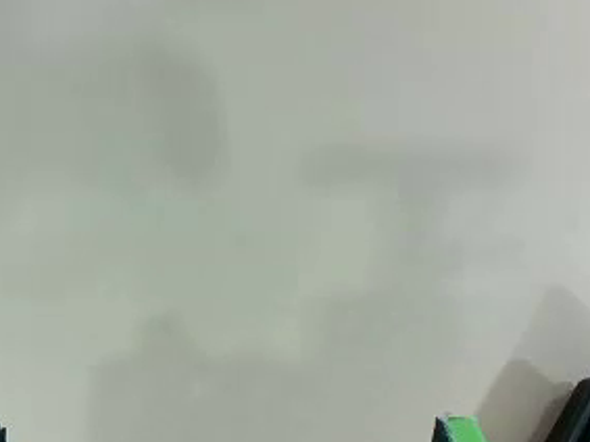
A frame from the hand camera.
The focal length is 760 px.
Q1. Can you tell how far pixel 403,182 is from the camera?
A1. 11.3 inches

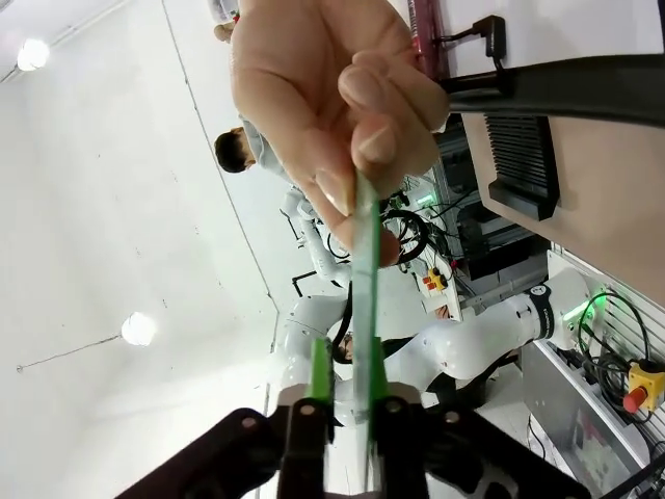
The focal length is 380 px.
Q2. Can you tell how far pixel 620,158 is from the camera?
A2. 14.0 inches

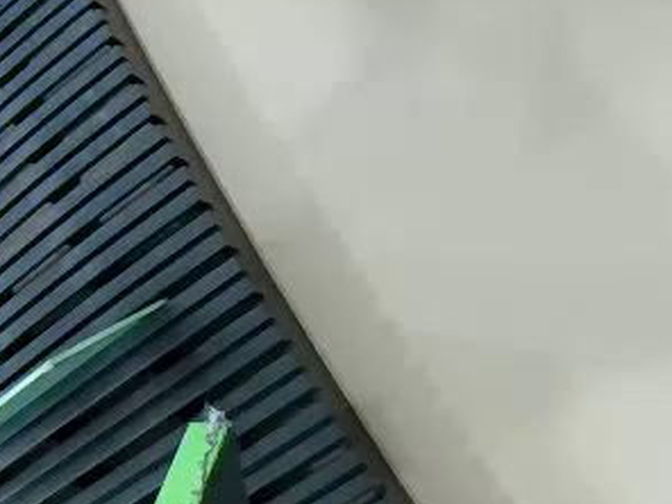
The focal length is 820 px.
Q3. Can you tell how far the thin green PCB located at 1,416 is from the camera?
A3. 9.8 inches

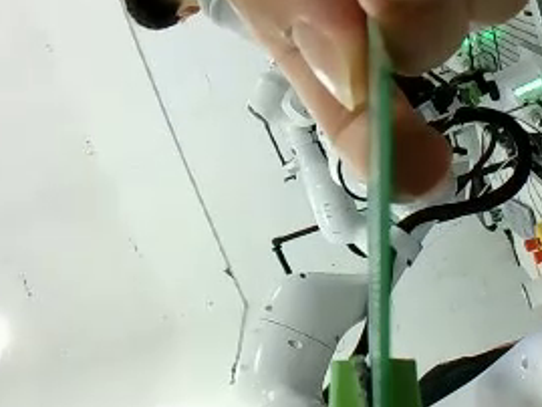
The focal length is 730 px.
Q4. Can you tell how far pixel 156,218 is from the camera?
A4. 212.6 inches

